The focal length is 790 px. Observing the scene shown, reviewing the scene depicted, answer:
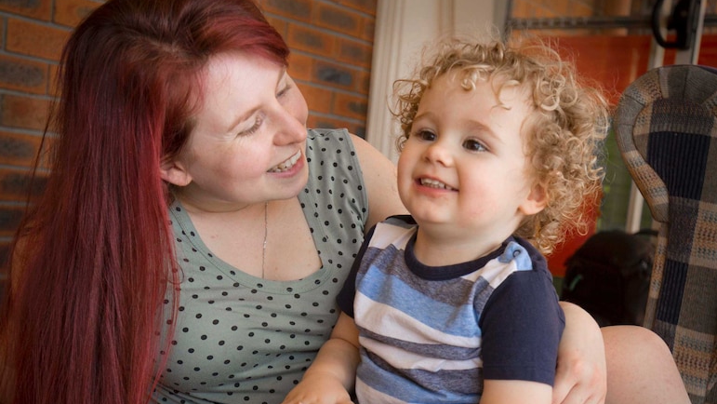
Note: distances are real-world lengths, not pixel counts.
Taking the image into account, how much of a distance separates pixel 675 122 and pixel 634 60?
6.68 feet

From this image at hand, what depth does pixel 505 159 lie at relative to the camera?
1026 millimetres

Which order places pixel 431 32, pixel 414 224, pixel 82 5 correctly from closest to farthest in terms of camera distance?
pixel 414 224 → pixel 82 5 → pixel 431 32

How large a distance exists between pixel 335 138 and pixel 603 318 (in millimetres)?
2021

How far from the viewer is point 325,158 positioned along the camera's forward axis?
144cm

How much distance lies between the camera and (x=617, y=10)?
365 cm

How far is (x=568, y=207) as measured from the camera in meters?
1.16

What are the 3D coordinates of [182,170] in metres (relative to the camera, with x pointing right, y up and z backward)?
(-0.27, 0.05, -1.21)

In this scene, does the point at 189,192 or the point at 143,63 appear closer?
the point at 143,63

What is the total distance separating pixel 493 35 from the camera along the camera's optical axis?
1.25 m

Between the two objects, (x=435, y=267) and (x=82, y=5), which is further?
(x=82, y=5)

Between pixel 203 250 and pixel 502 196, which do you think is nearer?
pixel 502 196

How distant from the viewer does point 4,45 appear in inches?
94.3

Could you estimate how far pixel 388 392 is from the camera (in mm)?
1080

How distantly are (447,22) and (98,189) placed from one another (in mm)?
2842

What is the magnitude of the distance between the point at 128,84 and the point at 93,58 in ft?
0.23

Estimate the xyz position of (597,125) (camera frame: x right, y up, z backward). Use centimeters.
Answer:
(35, 11, -116)

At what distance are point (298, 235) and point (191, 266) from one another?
0.66 ft

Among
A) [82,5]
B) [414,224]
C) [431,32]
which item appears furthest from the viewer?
[431,32]

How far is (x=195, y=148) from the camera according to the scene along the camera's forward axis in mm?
1171

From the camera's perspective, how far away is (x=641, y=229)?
355cm

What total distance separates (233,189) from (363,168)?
0.35m

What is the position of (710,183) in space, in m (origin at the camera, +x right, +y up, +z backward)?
(0.71, 0.04, -1.59)
